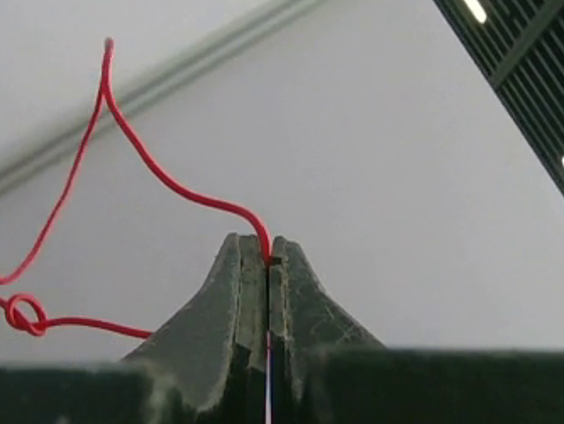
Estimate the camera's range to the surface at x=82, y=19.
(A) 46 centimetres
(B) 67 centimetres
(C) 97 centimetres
B
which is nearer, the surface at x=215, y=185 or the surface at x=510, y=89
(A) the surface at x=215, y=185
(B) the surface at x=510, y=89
A
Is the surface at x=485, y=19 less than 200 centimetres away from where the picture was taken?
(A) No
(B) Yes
A
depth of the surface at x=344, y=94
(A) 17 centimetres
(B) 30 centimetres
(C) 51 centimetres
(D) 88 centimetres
D
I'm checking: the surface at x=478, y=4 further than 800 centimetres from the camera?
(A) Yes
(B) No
B
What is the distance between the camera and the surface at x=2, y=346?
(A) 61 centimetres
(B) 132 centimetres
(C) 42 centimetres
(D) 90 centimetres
D
